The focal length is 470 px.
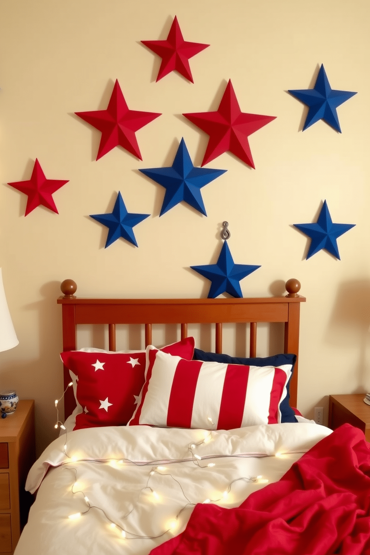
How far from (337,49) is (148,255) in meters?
1.32

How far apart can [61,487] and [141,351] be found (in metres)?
0.74

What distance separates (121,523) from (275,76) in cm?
195

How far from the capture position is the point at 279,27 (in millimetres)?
2195

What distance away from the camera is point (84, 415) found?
1.94m

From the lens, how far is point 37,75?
82.8 inches

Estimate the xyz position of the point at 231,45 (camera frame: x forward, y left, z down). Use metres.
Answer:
(2.17, -0.21, -1.07)

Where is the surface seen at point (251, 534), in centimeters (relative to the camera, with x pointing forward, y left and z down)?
(117, -16, 64)

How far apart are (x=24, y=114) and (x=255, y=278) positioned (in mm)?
1310

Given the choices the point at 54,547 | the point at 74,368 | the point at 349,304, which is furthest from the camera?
the point at 349,304

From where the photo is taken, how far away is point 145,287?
2.25 metres

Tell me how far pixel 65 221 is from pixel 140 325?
1.97 ft

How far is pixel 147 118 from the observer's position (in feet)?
7.08

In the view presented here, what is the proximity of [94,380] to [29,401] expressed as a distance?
455 millimetres

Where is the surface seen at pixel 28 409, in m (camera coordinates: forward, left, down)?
(2.10, 0.70, 0.59)

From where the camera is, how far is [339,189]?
7.60 feet

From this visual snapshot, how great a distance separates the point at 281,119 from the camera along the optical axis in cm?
225

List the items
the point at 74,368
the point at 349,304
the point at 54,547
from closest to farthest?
the point at 54,547
the point at 74,368
the point at 349,304

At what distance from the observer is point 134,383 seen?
1.98 metres

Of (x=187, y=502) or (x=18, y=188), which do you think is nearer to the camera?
(x=187, y=502)

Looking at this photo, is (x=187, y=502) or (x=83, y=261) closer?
(x=187, y=502)

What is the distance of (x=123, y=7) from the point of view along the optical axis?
211 centimetres
